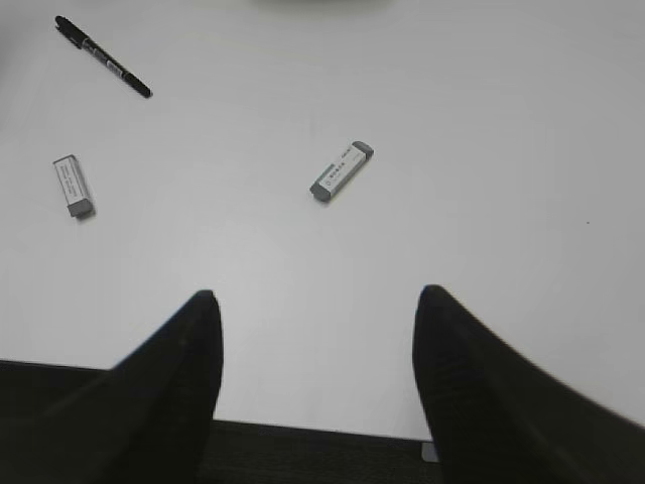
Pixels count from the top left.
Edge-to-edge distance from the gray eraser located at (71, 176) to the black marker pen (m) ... 0.08
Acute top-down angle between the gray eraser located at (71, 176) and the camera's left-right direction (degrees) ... 63
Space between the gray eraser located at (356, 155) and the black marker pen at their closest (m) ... 0.17
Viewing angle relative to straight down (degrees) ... 24
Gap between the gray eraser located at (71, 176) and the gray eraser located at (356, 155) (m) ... 0.17
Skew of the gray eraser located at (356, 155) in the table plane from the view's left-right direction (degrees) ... 50
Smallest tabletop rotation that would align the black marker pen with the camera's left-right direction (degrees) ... 43
